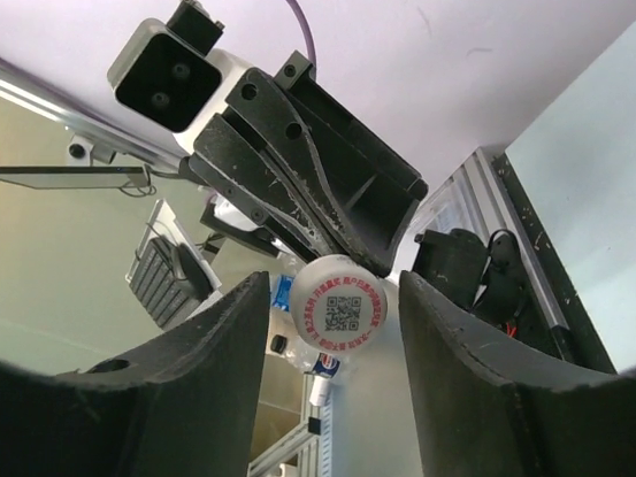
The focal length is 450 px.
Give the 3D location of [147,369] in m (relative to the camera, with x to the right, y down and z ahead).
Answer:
(-0.027, 0.021, 0.073)

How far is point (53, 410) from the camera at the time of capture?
4.4 cm

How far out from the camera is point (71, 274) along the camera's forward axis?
1.08 metres

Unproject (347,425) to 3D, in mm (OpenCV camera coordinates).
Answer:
(51, 317, 764)

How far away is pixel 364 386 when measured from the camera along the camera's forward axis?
2.525ft

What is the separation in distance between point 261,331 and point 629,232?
0.46 metres

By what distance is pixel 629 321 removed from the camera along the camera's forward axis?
16.03 inches

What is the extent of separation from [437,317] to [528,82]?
26.89 inches

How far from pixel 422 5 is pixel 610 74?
0.26 meters

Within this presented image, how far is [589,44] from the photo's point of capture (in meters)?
0.61

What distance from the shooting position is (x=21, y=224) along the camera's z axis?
1044 millimetres

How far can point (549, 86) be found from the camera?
66.2 cm

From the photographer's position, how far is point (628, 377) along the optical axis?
3.6cm

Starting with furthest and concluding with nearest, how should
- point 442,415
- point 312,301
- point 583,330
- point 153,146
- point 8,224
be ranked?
point 8,224
point 153,146
point 583,330
point 312,301
point 442,415

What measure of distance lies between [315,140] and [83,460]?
18.3 centimetres

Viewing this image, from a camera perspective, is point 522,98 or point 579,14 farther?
point 522,98

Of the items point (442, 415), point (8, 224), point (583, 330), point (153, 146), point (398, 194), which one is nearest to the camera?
point (442, 415)

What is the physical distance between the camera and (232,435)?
9.7 cm

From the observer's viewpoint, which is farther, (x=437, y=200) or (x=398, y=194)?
(x=437, y=200)

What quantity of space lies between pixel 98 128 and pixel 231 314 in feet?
2.41

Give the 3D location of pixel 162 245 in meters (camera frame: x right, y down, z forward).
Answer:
(-0.270, 0.012, 0.796)

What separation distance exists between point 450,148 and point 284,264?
1.233 feet

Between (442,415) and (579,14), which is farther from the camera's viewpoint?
(579,14)
